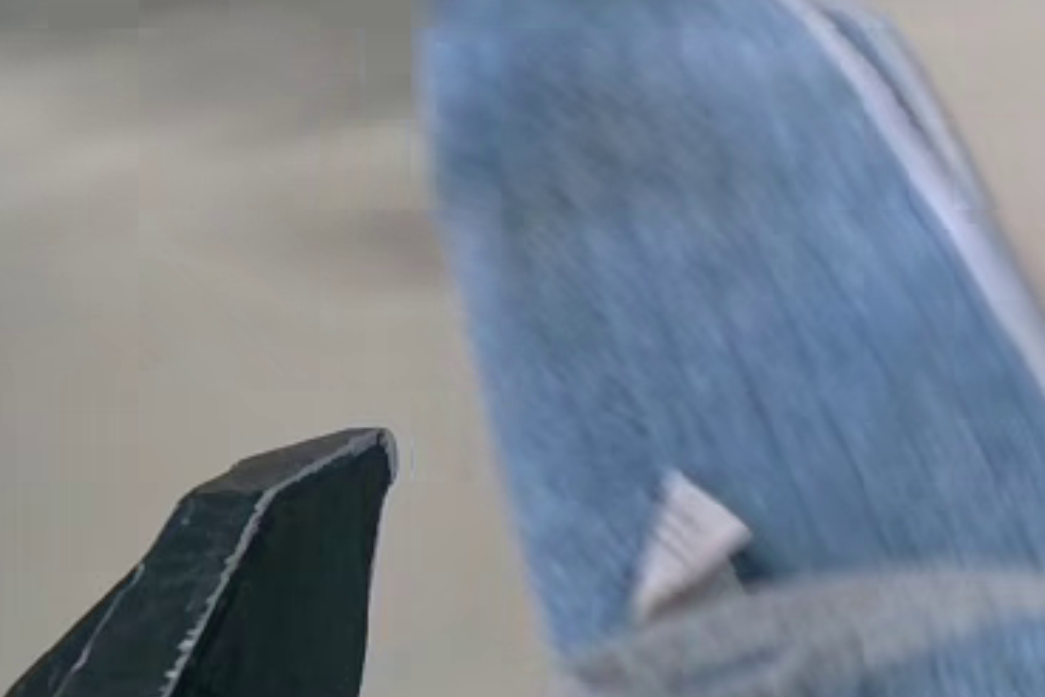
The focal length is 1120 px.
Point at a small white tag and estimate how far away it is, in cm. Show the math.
Position in the image: (692, 545)
Edges: (645, 543), (732, 568)
Span in pixels = sqrt((732 - 645)**2 + (568 - 543)**2) = 91 px
True span ~ 1.5 cm
Distance from the camera = focal length * true span / span in pixels = 1120 * 1.5 / 91 = 18.5 cm
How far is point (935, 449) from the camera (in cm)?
20.6
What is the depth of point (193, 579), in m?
0.07
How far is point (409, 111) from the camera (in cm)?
24.9
